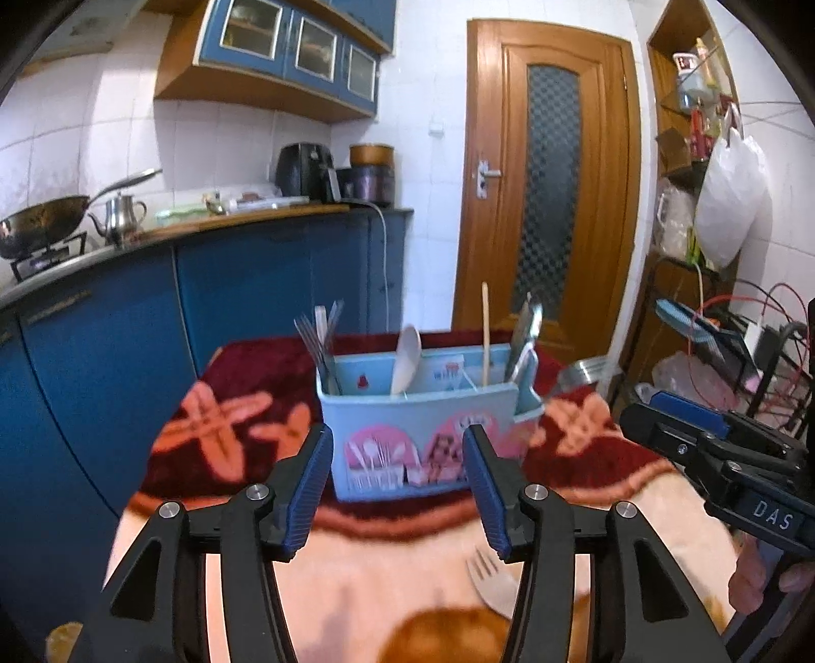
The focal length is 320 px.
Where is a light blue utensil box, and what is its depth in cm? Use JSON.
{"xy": [397, 447], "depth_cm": 22.5}
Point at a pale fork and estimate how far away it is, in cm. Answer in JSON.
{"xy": [496, 585], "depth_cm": 17.1}
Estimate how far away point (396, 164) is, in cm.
145.4
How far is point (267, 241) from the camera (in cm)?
76.2
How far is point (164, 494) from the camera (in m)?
0.211
